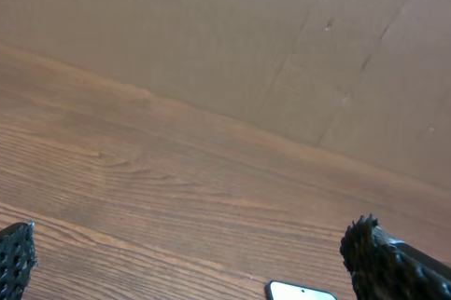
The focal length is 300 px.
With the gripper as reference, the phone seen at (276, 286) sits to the right.
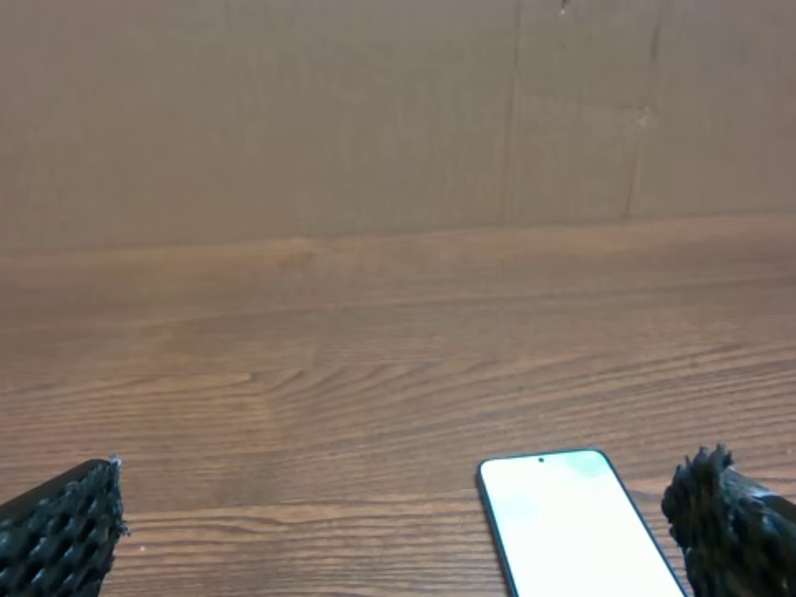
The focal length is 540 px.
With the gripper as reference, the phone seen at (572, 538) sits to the right.
